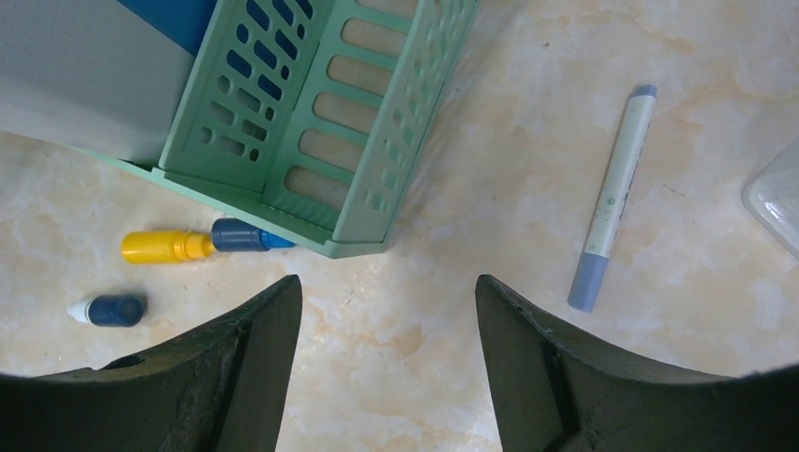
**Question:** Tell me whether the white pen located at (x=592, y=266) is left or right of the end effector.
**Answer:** Confirmed: right.

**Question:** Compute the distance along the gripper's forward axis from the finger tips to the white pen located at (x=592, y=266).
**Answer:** About 0.041 m.

